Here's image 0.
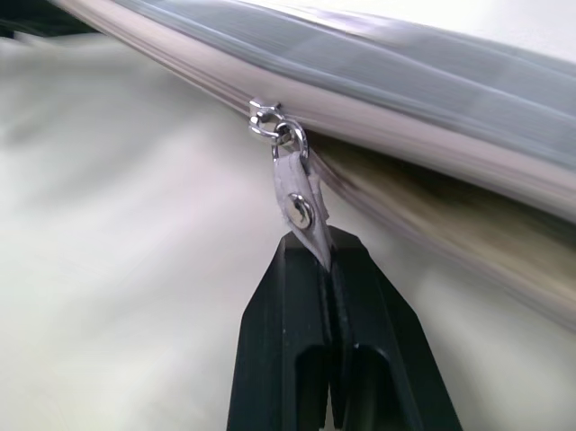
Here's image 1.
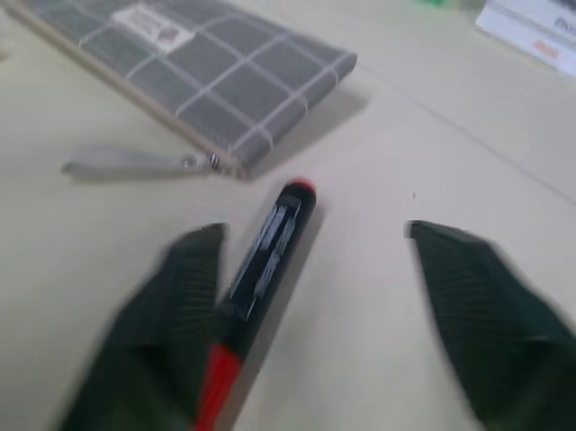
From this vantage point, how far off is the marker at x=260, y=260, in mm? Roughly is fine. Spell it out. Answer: one hundred forty-nine millimetres
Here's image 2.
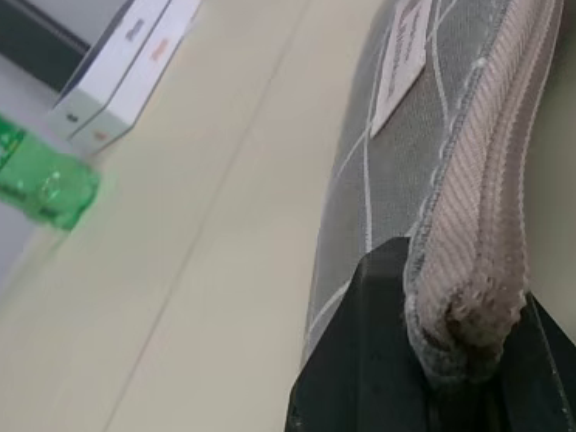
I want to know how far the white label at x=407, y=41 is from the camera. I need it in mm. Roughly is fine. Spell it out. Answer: one hundred fifty-one millimetres
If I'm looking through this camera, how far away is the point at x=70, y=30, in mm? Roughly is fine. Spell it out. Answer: nine hundred fourteen millimetres
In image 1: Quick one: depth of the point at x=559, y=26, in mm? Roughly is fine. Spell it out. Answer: three hundred seventy-seven millimetres
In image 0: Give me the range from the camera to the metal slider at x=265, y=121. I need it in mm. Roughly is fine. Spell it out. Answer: seventy-nine millimetres
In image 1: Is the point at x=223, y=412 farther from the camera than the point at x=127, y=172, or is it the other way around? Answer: the point at x=127, y=172
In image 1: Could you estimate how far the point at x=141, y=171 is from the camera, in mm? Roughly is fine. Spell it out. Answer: one hundred seventy-six millimetres
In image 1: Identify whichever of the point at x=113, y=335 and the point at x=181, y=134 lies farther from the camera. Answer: the point at x=181, y=134
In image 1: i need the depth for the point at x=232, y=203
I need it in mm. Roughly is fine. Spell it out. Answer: one hundred eighty millimetres
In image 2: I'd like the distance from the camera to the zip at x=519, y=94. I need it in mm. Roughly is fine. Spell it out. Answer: eighty millimetres
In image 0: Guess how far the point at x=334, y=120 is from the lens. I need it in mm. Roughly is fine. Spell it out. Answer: seventy-five millimetres
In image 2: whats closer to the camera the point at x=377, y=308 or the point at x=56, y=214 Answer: the point at x=377, y=308
